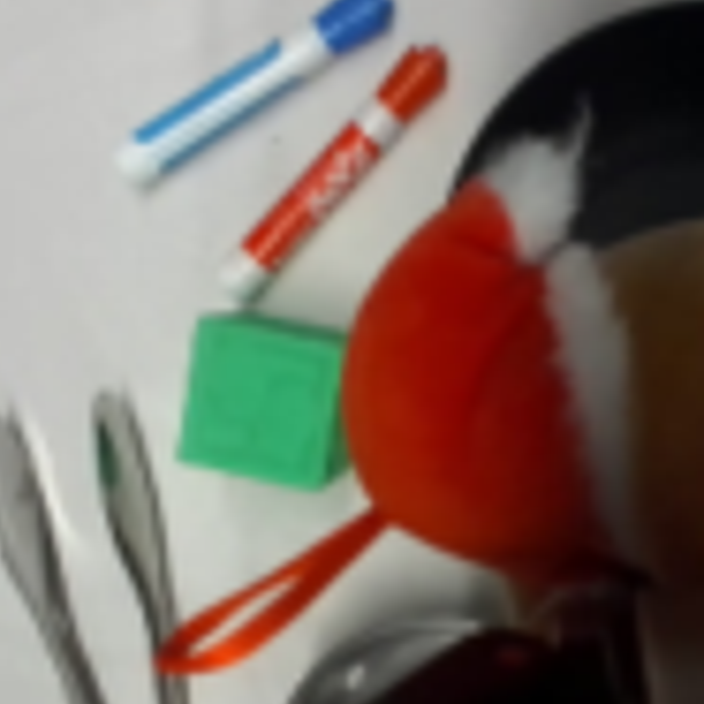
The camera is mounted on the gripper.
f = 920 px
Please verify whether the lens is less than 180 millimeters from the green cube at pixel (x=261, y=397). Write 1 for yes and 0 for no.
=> 0
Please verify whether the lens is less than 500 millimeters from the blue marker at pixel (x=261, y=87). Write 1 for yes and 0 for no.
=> 1
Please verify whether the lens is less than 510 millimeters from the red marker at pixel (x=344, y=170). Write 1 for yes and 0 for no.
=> 1
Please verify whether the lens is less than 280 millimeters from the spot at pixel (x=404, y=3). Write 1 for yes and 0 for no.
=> 0
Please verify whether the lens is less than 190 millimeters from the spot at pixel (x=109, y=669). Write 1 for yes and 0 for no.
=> 0
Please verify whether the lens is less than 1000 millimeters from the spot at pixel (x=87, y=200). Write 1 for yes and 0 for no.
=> 1
